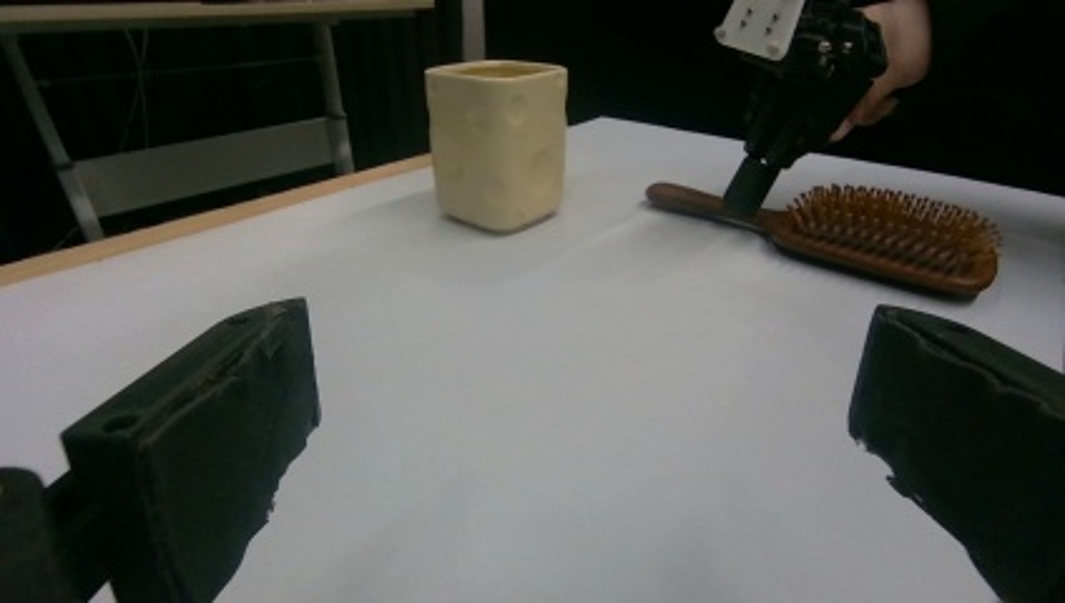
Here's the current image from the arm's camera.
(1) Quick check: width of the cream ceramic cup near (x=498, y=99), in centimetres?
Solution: 9.6 cm
